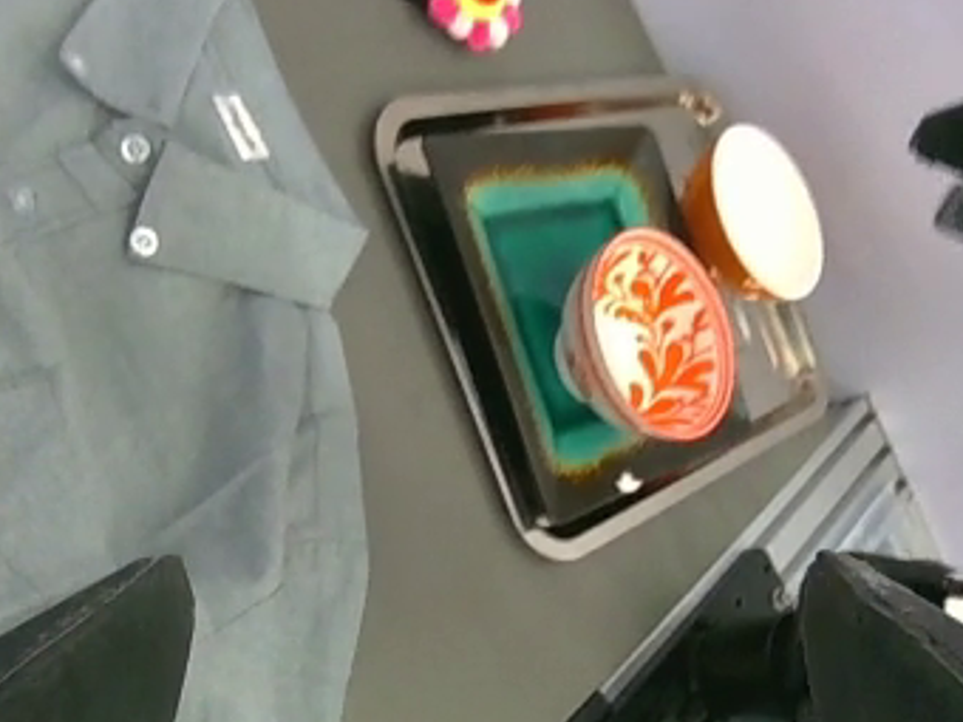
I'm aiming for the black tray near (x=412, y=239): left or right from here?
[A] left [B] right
A
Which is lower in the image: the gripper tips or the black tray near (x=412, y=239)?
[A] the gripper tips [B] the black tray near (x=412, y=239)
A
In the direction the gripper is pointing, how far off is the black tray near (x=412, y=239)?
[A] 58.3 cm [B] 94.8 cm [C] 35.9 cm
C
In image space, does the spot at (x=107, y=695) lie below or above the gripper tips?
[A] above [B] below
B
